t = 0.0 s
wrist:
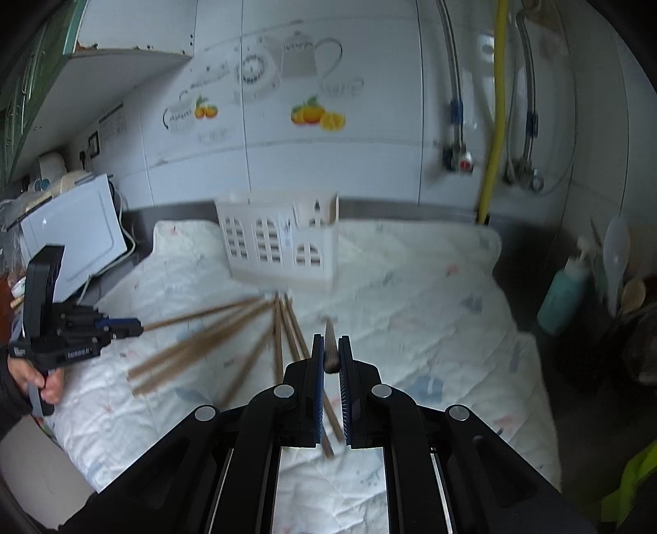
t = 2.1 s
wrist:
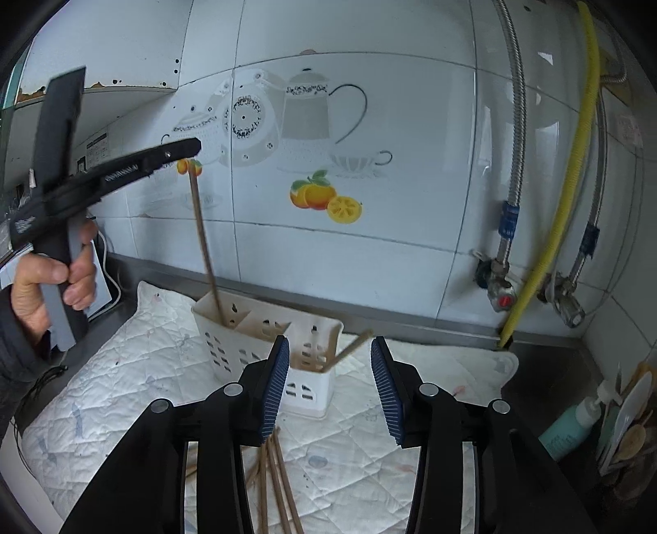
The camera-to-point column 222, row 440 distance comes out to 55 millimeters.
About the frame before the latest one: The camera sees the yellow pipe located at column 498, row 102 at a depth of 251 millimeters.
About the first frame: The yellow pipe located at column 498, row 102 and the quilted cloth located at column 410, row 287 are 347 millimeters apart.
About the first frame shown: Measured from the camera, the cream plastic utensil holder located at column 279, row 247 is 367 millimeters away.
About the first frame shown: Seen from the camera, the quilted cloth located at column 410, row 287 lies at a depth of 395 millimeters.
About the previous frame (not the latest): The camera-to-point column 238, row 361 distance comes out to 277 millimeters.
